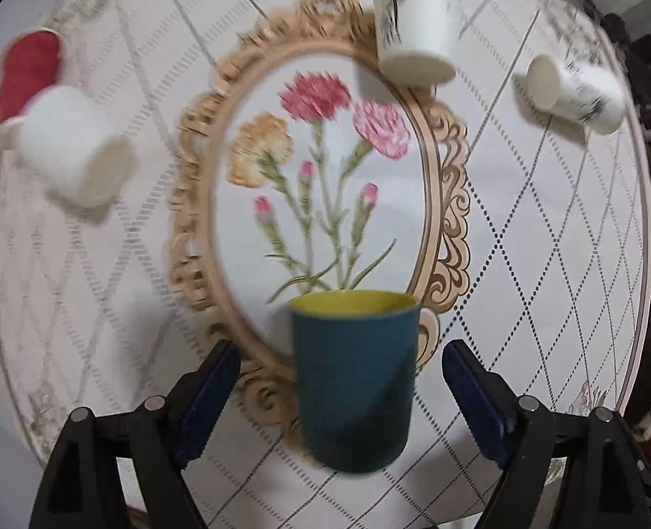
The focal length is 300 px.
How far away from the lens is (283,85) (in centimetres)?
18.7

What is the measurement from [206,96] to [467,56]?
0.223 meters

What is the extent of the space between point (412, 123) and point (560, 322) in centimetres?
22.3

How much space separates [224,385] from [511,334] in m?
0.219

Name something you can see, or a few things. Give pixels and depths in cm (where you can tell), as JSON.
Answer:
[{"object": "flowered tablecloth", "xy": [529, 232], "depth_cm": 20.1}, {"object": "dark teal cup", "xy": [355, 381], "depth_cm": 12.7}, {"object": "white printed cup", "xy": [416, 26], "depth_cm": 13.5}, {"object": "red cup", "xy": [30, 64]}]

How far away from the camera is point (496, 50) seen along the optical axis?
19.1 centimetres

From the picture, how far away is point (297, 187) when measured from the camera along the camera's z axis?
192 mm

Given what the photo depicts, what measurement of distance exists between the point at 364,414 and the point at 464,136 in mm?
202

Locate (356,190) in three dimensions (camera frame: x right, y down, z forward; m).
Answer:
(0.021, -0.050, 0.194)

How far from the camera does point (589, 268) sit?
0.678 ft

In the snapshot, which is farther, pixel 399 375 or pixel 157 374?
pixel 157 374

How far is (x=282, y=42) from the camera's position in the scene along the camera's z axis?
7.27 inches

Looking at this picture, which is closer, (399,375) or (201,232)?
(399,375)

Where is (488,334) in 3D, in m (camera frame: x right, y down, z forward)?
(0.129, 0.056, 0.204)

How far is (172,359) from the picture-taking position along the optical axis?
0.642ft

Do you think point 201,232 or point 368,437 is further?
point 201,232

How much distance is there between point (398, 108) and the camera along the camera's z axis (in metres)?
0.192

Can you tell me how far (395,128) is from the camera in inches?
7.55
